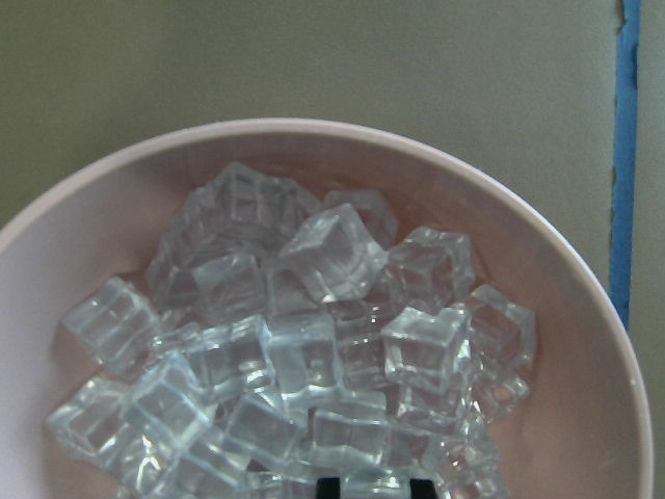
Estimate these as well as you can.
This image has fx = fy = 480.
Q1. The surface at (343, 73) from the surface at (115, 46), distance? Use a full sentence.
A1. Measured in 3D, the distance from the surface at (343, 73) to the surface at (115, 46) is 99 mm.

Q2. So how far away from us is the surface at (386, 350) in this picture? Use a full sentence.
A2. The surface at (386, 350) has a depth from the camera of 162 mm.

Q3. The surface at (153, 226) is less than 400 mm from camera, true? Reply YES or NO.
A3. YES

